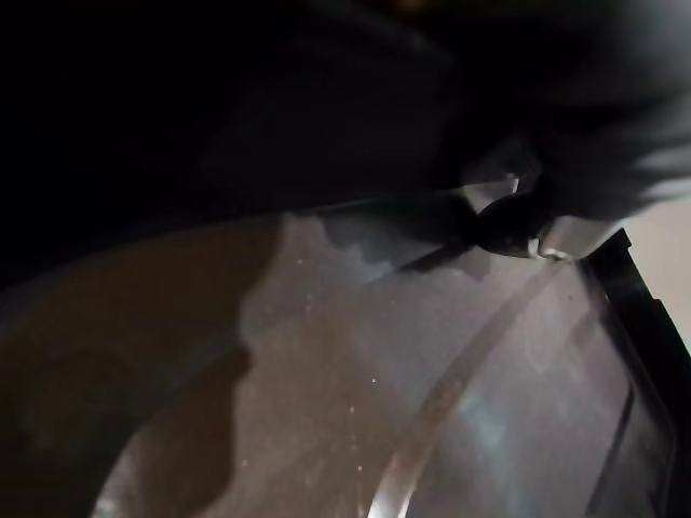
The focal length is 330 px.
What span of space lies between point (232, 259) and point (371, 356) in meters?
0.040

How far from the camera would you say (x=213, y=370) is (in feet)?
0.196

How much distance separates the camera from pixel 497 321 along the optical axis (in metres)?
0.116

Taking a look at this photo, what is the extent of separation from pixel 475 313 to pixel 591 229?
4.4 cm

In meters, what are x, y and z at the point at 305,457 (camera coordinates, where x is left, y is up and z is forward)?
(0.010, -0.037, 0.064)

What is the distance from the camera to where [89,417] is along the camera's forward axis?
0.163 ft

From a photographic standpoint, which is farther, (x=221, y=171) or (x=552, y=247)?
(x=552, y=247)

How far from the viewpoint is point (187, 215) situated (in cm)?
6.5

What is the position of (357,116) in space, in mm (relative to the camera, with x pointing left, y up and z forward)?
(0, 32, 69)

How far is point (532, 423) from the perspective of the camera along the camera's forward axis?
0.107 metres

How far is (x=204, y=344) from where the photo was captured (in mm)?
60

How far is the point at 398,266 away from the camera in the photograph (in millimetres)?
94

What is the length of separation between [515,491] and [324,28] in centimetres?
12.1

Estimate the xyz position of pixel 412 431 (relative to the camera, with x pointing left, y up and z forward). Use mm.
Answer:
(-14, -40, 81)

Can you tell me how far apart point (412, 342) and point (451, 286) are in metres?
0.027

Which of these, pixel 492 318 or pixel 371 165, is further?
pixel 492 318

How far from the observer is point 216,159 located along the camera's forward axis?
62mm

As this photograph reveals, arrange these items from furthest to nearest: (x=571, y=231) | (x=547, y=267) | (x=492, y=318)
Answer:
1. (x=547, y=267)
2. (x=492, y=318)
3. (x=571, y=231)

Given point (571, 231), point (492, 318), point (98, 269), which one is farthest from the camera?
point (492, 318)

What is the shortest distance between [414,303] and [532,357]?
6.0 centimetres

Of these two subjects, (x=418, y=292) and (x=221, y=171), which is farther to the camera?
(x=418, y=292)

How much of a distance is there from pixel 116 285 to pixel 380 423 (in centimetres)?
6.1

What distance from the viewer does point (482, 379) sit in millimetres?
101
